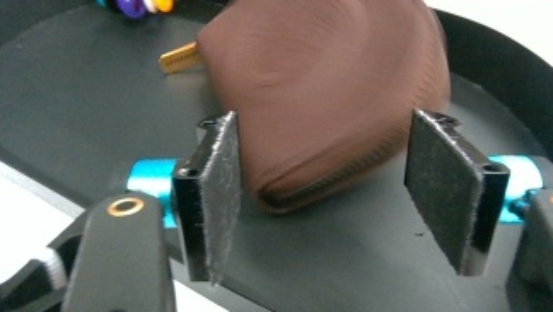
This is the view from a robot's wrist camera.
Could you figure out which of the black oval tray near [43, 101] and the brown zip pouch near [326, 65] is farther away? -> the black oval tray
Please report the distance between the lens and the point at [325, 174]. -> 127 millimetres
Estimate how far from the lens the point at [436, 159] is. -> 90 millimetres
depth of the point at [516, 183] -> 76 millimetres
